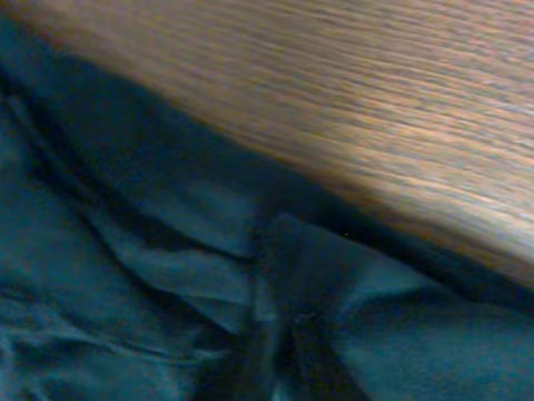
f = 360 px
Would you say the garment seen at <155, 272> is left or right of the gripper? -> left
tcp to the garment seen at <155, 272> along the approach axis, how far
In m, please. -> ~0.046 m
